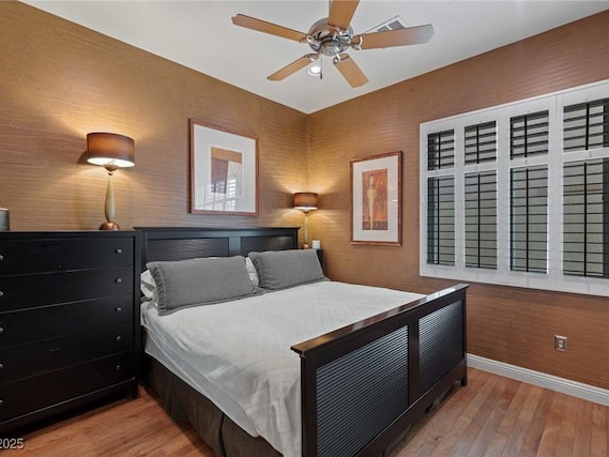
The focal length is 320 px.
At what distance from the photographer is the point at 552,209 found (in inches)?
103

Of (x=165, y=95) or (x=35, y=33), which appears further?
(x=165, y=95)

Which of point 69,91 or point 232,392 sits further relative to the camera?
point 69,91

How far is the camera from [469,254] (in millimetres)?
3092

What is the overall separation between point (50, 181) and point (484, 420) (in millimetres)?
3588

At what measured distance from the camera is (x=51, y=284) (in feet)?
6.83

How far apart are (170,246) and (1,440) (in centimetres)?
165

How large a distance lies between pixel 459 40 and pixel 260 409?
3.18 m

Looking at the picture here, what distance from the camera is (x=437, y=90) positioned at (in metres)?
3.30

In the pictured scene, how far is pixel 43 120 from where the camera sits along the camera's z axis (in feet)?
8.08

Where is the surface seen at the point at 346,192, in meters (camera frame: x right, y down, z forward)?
(0.53, -0.46, 4.11)

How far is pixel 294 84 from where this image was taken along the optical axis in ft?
12.0

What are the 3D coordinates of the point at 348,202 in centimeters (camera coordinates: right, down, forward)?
(56, -33, 409)

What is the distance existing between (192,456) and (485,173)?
124 inches

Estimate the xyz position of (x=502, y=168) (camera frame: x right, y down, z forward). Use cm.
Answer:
(176, -53, 287)

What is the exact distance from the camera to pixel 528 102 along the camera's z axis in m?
2.73

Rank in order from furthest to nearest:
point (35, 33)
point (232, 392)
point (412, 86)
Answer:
point (412, 86) > point (35, 33) > point (232, 392)

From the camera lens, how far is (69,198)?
2.57 m

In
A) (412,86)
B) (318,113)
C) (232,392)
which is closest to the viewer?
(232,392)

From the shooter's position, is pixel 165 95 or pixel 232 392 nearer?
pixel 232 392

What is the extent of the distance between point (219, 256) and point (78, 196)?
4.35 feet

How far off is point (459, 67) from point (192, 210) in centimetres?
300

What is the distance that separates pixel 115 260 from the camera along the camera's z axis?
7.73ft
